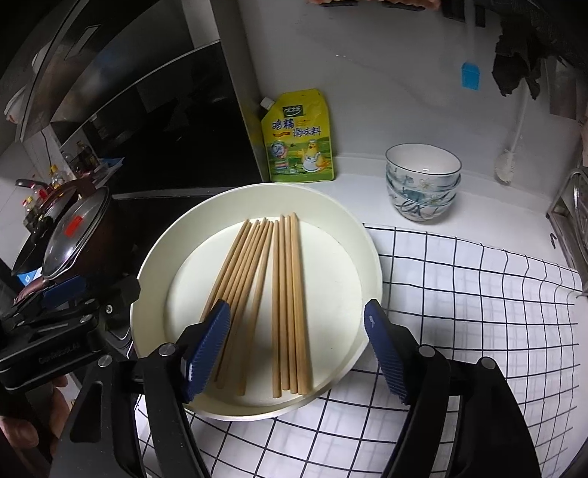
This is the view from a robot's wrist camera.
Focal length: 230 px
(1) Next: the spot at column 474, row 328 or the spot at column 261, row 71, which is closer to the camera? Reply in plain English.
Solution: The spot at column 474, row 328, I think.
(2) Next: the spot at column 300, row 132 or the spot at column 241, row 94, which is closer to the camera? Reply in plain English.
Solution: The spot at column 241, row 94, I think.
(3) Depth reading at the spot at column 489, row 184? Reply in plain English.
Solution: It's about 32.5 centimeters away.
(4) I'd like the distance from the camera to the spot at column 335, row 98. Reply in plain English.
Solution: That's 33.6 centimeters.
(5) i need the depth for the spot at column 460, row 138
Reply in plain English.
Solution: Close to 30.0 centimeters.
